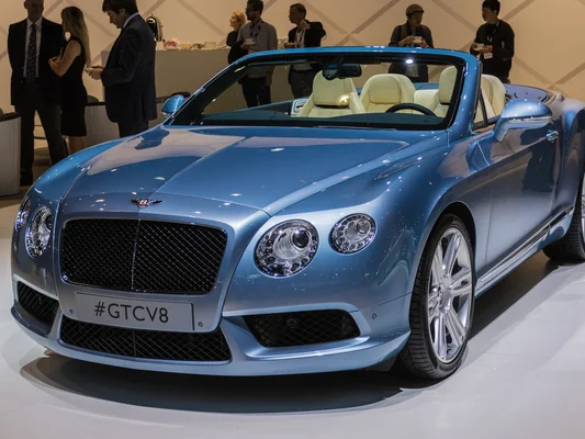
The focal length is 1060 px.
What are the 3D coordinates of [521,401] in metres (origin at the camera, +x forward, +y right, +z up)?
(3.52, 0.76, -0.60)

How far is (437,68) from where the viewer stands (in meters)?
4.71

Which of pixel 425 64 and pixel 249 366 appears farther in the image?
pixel 425 64

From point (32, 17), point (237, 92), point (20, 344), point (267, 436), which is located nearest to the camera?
point (267, 436)

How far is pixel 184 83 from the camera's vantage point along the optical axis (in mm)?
13087

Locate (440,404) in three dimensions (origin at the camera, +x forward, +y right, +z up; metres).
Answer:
(3.49, 0.49, -0.61)

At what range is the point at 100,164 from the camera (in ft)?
12.9

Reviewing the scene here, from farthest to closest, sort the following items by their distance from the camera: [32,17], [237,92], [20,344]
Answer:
[32,17], [237,92], [20,344]

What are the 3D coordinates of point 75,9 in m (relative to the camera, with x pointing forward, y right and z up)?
(8.64, -1.76, 1.70)

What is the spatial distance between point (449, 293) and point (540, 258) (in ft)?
6.87

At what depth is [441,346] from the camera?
3702 millimetres

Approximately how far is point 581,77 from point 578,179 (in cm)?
770

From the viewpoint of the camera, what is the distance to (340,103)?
4756 millimetres

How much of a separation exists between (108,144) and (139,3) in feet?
34.0

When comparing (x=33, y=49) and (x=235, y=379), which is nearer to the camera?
(x=235, y=379)

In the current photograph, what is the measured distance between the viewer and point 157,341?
135 inches

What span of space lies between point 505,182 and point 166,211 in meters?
1.57

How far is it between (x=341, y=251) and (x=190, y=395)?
0.79 m

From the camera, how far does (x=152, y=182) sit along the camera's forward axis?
358 centimetres

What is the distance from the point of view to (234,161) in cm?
377

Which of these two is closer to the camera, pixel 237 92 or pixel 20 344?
pixel 20 344

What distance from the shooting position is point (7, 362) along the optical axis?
13.3 ft

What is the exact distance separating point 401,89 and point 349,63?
27 cm
